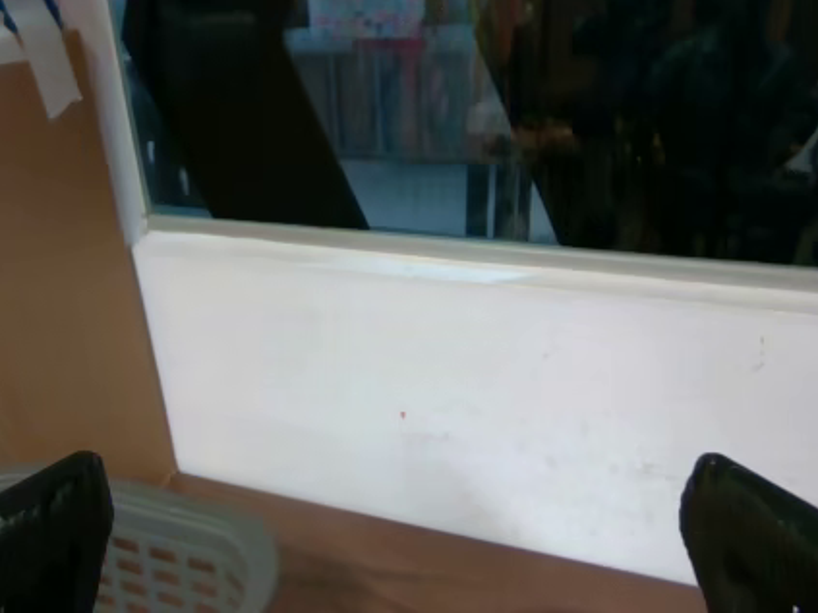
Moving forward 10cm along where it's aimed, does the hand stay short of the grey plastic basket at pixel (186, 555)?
yes

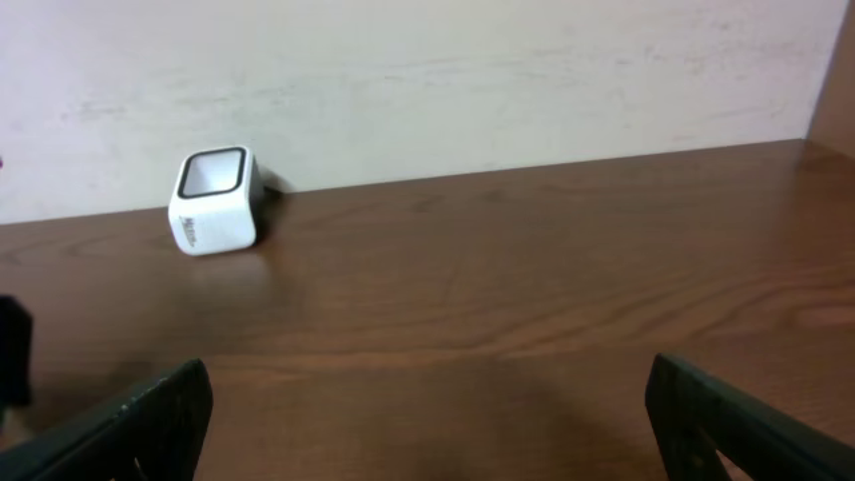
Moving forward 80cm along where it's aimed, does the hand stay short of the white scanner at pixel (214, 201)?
no

